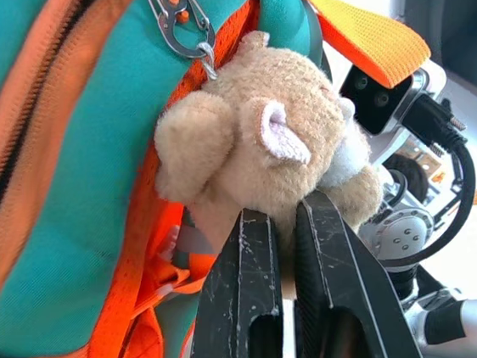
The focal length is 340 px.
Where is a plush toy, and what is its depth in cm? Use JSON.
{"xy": [266, 144], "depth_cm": 8.6}
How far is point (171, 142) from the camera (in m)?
0.08
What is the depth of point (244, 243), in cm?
7.2
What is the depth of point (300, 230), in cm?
7.7
